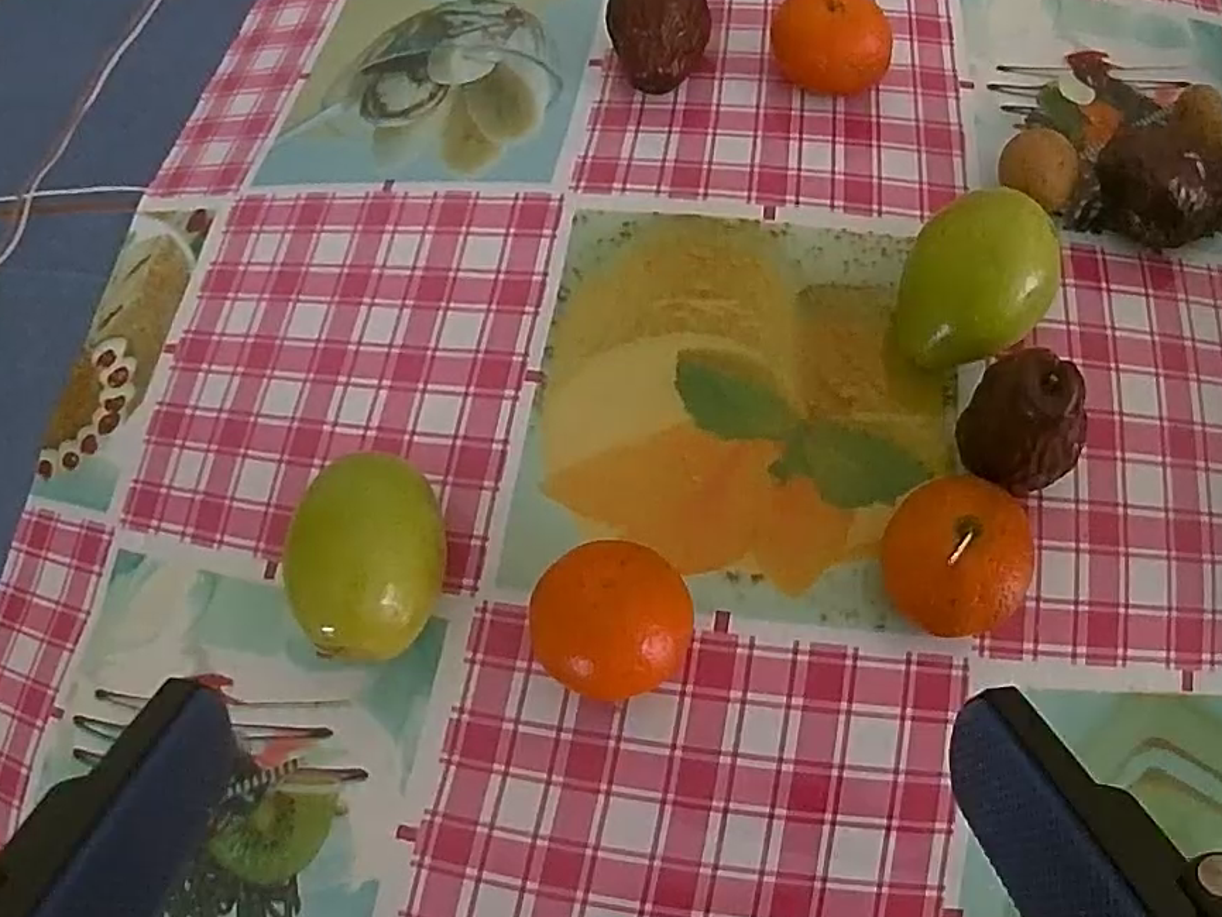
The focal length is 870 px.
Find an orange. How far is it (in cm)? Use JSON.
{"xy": [611, 608], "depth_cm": 18.0}
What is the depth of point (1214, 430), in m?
0.194
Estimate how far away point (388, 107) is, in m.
0.290
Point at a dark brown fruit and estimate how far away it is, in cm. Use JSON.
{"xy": [1019, 436], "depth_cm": 16.7}
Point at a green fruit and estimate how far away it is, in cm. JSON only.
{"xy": [360, 570], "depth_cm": 18.8}
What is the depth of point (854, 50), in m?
0.235
